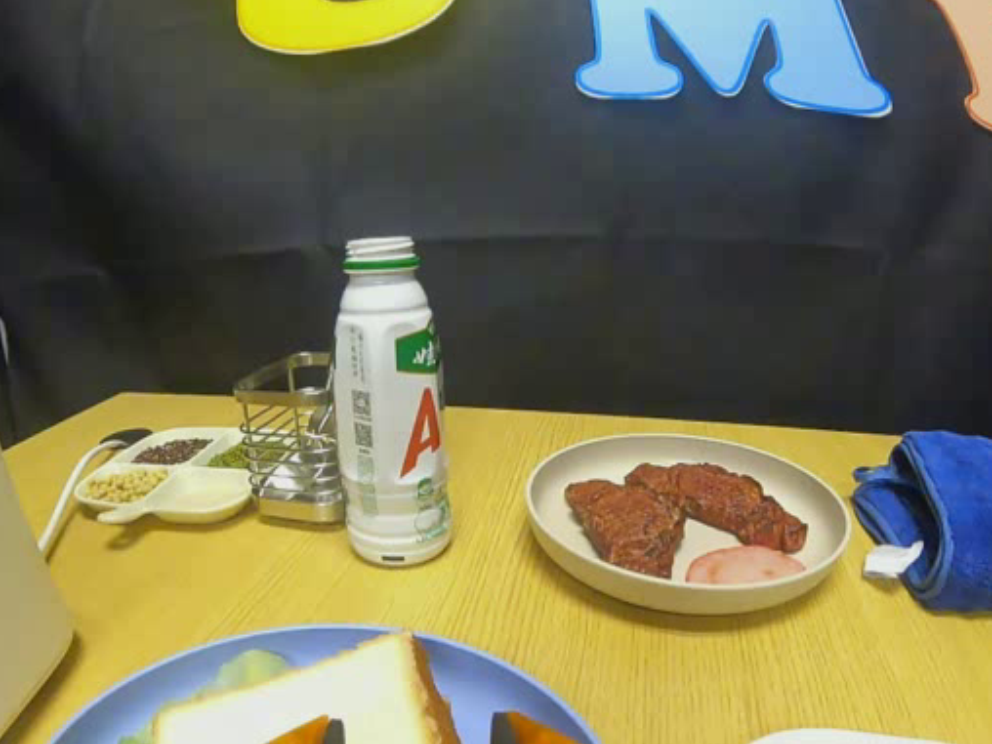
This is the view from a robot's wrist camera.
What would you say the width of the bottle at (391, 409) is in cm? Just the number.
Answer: 6.0
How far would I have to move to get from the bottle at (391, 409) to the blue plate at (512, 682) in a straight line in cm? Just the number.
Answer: 17.6
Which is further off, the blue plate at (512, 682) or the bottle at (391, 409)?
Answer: bottle
